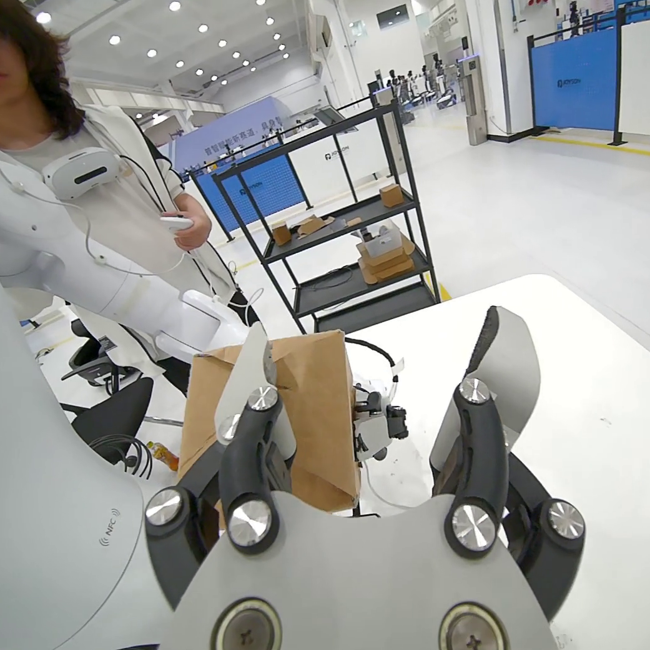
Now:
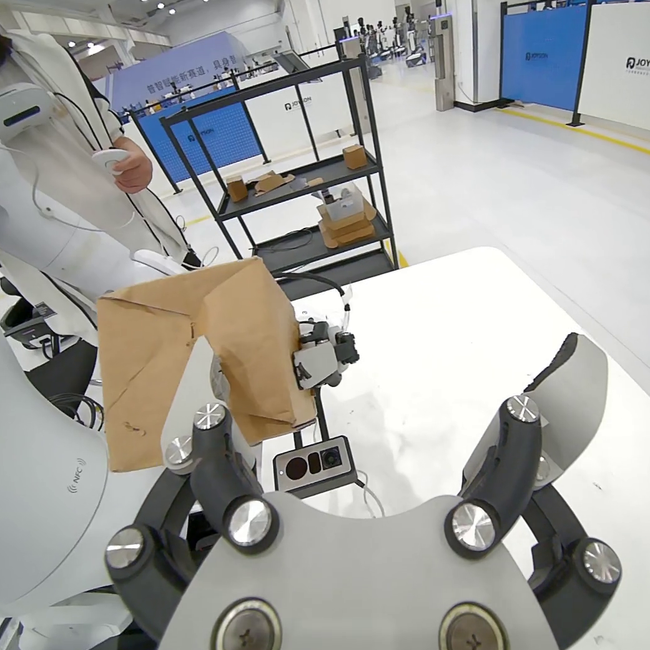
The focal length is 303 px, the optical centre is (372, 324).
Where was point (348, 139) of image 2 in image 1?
[384, 180]
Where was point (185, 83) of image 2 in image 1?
[237, 144]
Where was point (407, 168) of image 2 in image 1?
[443, 202]
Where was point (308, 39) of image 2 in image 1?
[344, 95]
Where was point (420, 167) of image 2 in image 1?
[456, 200]
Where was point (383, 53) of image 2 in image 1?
[414, 99]
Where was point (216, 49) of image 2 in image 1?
[263, 112]
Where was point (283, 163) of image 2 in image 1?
[324, 207]
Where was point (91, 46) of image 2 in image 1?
[155, 117]
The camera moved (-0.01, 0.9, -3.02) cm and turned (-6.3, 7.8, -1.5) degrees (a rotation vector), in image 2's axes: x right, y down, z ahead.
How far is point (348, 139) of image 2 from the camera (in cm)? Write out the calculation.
Match in image 1: (384, 180)
Lens distortion: small
Corrected for the turn = (384, 180) rotated by (6.3, -7.8, 1.5) degrees = (347, 136)
Disparity in y = 136 − 139 = -3 px, too small to triangulate
Estimated depth ≈ 400.9 cm
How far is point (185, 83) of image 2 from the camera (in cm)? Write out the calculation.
Match in image 1: (237, 144)
Lens distortion: too large to triangulate
Estimated depth ≈ 359.8 cm
